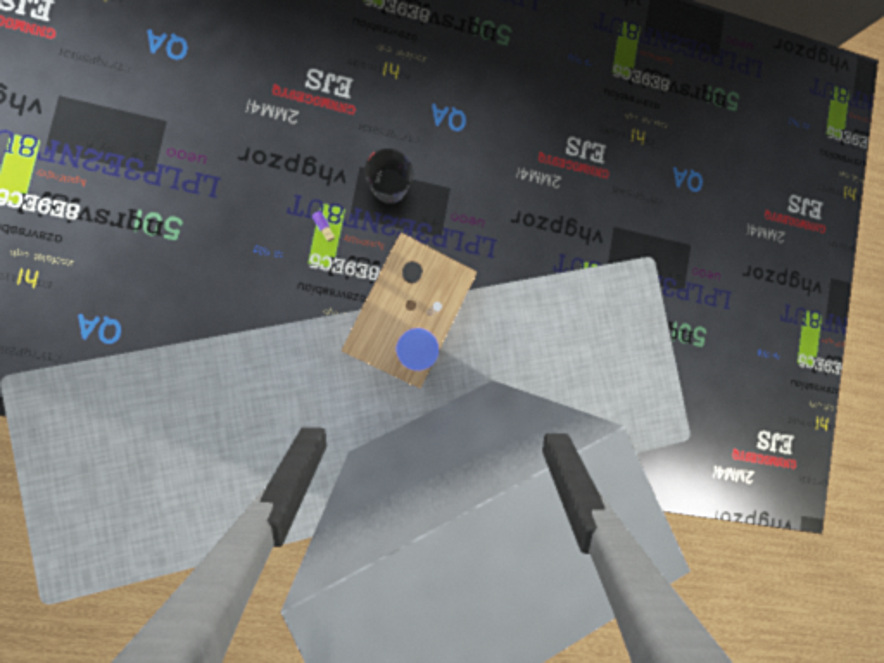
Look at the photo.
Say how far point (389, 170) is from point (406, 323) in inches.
6.5 in.
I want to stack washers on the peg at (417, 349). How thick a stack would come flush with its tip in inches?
2.4 in.
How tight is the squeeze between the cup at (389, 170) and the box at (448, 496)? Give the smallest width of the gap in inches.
8.3 in.
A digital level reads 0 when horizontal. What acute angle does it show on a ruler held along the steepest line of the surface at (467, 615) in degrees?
0°.
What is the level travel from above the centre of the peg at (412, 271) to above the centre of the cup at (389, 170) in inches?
3.9 in.
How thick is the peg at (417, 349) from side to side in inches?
1.4 in.
